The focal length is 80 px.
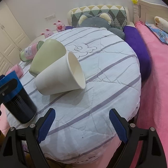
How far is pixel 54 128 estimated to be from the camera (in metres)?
0.130

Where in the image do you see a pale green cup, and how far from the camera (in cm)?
(47, 58), 17.1 cm

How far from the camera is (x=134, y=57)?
18.1 centimetres

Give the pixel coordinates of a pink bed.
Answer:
(167,90)

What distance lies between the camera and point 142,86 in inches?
18.19

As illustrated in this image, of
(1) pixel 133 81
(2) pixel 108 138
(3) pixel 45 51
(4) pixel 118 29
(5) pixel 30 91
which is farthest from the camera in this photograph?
(4) pixel 118 29

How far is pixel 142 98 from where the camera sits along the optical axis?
1.410ft

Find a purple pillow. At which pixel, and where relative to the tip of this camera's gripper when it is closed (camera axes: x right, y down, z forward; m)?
(138, 54), offset (0.335, -0.227, 0.248)

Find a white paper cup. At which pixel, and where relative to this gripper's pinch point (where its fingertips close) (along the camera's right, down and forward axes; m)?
[60,76], offset (-0.033, -0.056, -0.010)

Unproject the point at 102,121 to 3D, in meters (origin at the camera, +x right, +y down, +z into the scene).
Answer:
(0.031, 0.062, 0.122)

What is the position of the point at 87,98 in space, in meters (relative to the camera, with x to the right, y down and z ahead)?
(0.006, 0.028, 0.147)

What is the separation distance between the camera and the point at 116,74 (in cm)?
15.9

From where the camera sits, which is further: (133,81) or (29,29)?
(29,29)

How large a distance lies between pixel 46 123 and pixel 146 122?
0.462 metres

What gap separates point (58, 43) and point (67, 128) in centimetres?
20.0

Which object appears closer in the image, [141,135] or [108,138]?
[141,135]

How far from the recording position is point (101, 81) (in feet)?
0.521

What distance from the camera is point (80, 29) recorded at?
33.2 cm

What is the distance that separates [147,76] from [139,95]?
393 millimetres

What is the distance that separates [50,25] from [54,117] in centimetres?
159.6

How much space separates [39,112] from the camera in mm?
158
